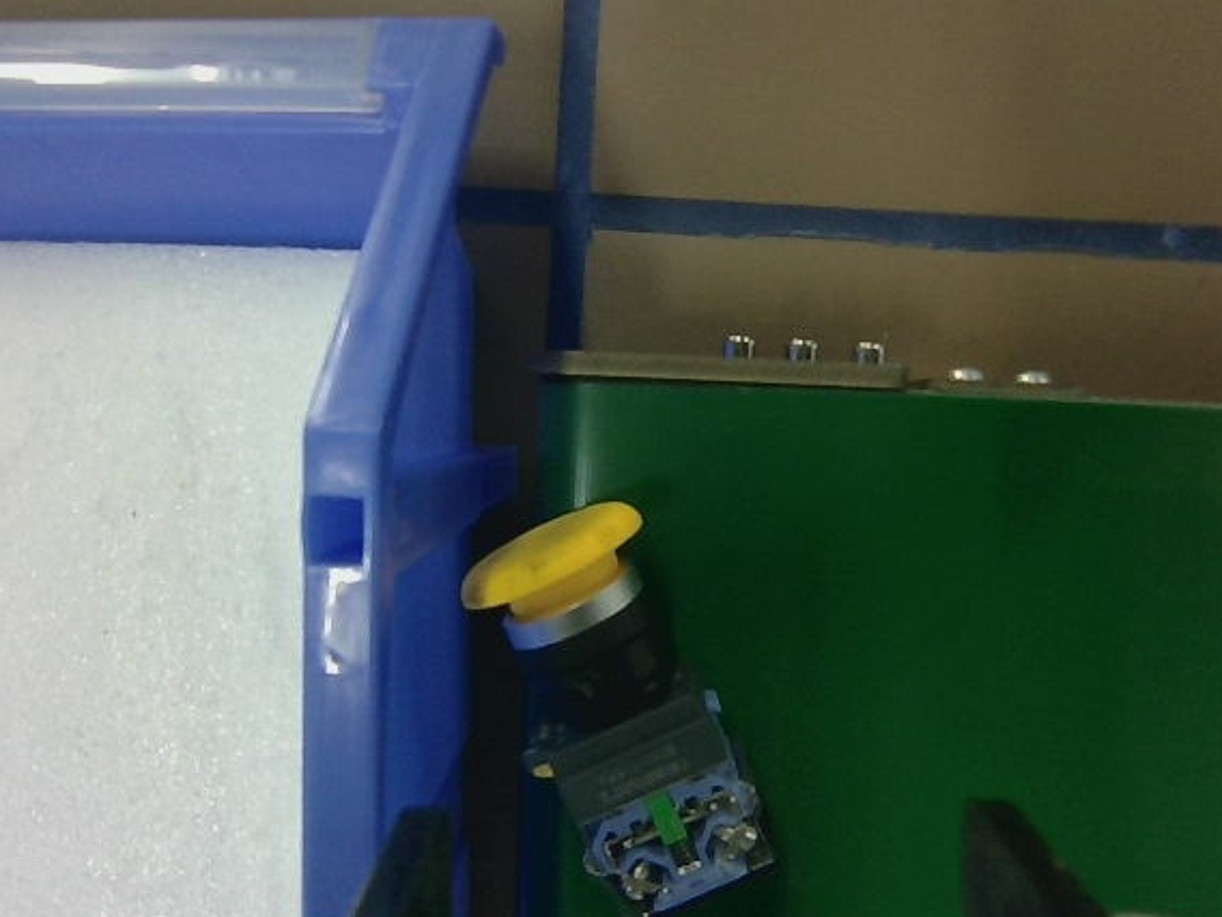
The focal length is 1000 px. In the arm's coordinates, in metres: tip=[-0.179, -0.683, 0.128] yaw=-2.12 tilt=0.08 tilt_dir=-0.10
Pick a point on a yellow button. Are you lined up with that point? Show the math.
Yellow button: at (547, 571)
Where the gripper would land: (693, 746)
Gap right in the picture: about -0.030 m
Gap up in the picture: about 0.038 m
Picture right, in the arm's axes = (cos(yaw), sin(yaw)) = (cos(-2.12), sin(-2.12)) = (-0.522, -0.853)
Picture up, in the arm's axes = (-sin(yaw), cos(yaw)) = (0.853, -0.522)
Move = gap right * picture right + gap up * picture up = -0.030 * (-0.522, -0.853) + 0.038 * (0.853, -0.522) = (0.048, 0.006) m
Target = tip + move = (-0.179, -0.683) + (0.048, 0.006) = (-0.131, -0.677) m
Length of the move = sqrt(0.048^2 + 0.006^2) = 0.048 m
Lined up (within 0.02 m)? 0.048 >= 0.02, so no
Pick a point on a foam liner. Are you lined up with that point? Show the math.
Foam liner: at (123, 388)
Where the gripper would land: (693, 746)
Gap right in the picture: about -0.147 m
Gap up in the picture: about 0.081 m
Picture right, in the arm's axes = (cos(yaw), sin(yaw)) = (cos(-2.12), sin(-2.12)) = (-0.522, -0.853)
Picture up, in the arm's axes = (-sin(yaw), cos(yaw)) = (0.853, -0.522)
Move = gap right * picture right + gap up * picture up = -0.147 * (-0.522, -0.853) + 0.081 * (0.853, -0.522) = (0.146, 0.083) m
Target = tip + move = (-0.179, -0.683) + (0.146, 0.083) = (-0.033, -0.600) m
Length of the move = sqrt(0.146^2 + 0.083^2) = 0.168 m
Lined up (within 0.02 m)? 0.168 >= 0.02, so no
